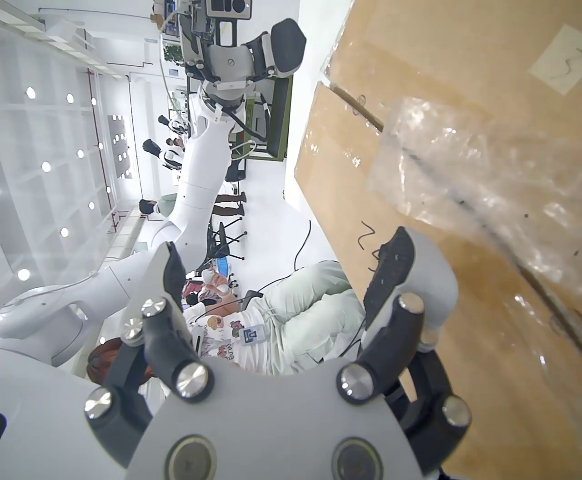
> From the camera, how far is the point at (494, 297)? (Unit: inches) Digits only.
4
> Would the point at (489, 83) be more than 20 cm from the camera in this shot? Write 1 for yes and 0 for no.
0
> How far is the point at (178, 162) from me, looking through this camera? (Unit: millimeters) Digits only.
3034
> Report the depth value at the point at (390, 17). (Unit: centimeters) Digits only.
13
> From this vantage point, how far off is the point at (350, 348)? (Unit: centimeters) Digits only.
78
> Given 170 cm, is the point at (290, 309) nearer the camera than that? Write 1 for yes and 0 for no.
1
